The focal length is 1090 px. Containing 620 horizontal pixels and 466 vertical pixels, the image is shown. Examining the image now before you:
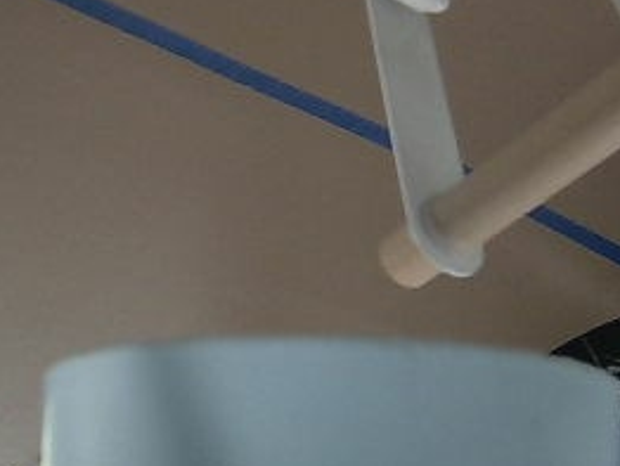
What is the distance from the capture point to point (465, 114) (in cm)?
46.1

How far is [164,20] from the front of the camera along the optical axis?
1.332 ft

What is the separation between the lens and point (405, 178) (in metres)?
0.24

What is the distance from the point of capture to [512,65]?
0.44 m

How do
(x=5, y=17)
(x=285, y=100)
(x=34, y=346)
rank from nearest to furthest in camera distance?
(x=5, y=17)
(x=285, y=100)
(x=34, y=346)

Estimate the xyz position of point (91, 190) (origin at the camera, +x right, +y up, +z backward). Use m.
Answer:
(-0.098, 0.019, -0.484)

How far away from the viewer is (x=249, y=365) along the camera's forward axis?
0.10 meters

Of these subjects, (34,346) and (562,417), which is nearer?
(562,417)

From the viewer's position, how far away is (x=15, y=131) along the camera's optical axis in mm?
449

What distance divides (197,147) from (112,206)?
0.06m

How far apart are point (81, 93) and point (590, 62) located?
0.662 ft

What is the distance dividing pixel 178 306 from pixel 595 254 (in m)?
0.21

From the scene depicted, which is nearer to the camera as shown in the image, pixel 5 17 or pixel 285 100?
pixel 5 17

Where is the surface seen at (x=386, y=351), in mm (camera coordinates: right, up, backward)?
(7, -11, -98)

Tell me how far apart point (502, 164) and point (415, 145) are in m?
0.03

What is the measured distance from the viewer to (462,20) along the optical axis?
0.42 meters

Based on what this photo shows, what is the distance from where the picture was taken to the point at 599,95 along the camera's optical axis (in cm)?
20.5

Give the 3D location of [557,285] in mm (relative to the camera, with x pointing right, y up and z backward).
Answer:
(124, -26, -568)

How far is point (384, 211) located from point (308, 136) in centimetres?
6.6

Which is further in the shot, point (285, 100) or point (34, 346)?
point (34, 346)

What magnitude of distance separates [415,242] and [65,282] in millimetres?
341

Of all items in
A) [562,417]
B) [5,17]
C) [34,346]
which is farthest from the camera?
[34,346]

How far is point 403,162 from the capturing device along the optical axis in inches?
9.58
